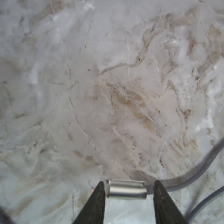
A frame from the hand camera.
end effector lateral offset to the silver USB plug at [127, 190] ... 1 millimetre left
